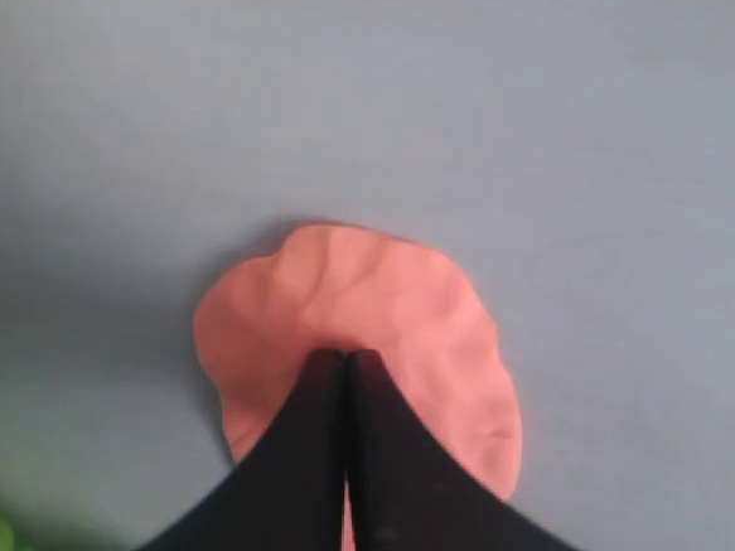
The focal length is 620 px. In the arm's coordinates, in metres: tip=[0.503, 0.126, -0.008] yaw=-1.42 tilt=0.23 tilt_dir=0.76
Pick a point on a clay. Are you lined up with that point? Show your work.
Clay: pixel (346, 289)
Spot straight below the gripper: (356, 363)
Offset right in the picture ≈ -0.002 m
Offset up in the picture ≈ 0.020 m
Picture right, in the arm's axes = (cos(yaw), sin(yaw)) = (cos(-1.42), sin(-1.42)) = (0.150, -0.989)
Picture up, in the arm's axes = (-sin(yaw), cos(yaw)) = (0.989, 0.150)
Move = offset right × picture right + offset up × picture up = -0.002 × (0.150, -0.989) + 0.020 × (0.989, 0.150) = (0.019, 0.005) m
Target = tip + move = (0.503, 0.126) + (0.019, 0.005) = (0.522, 0.131) m
Distance to move = √(0.019² + 0.005²) = 0.01965 m
Lined up (within 0.02 m)? 0.01965 < 0.02, so yes
